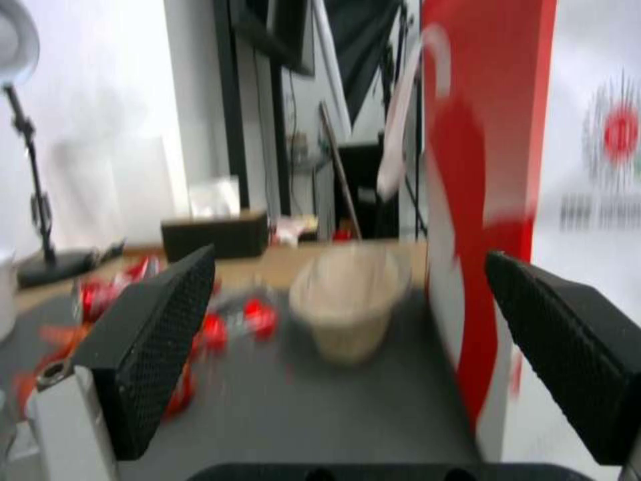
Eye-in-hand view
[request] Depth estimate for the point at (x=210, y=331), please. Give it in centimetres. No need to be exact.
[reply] 42 centimetres
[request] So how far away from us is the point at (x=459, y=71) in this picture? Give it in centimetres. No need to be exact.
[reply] 25 centimetres
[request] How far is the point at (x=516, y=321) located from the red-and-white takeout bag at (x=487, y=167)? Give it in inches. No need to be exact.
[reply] 6 inches
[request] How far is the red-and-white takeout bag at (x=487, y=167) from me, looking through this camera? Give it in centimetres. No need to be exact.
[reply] 23 centimetres
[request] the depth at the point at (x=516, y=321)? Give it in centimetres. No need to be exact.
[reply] 10 centimetres
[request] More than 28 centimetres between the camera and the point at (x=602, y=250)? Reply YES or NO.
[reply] NO
